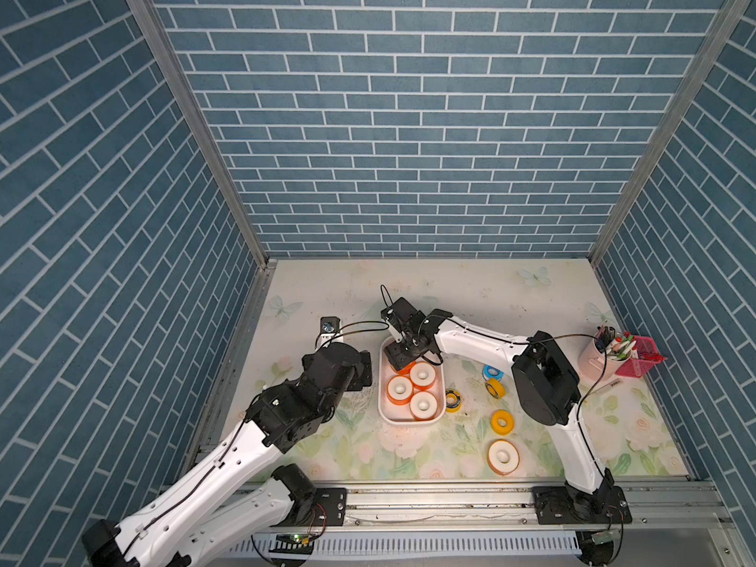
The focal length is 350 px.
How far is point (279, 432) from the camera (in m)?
0.47
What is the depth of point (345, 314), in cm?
108.6
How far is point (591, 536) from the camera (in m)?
0.74
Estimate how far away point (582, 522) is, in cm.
72.6
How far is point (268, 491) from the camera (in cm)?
61.6
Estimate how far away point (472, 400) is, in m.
0.91
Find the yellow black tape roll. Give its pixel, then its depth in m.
(453, 398), 0.908 m
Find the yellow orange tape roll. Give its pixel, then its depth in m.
(501, 422), 0.874 m
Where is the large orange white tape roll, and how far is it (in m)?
(400, 389), 0.919 m
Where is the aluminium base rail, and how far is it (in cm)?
(416, 507), 76.8 cm
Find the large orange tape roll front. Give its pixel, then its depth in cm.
(503, 458), 82.0 cm
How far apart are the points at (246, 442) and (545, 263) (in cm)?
110.0
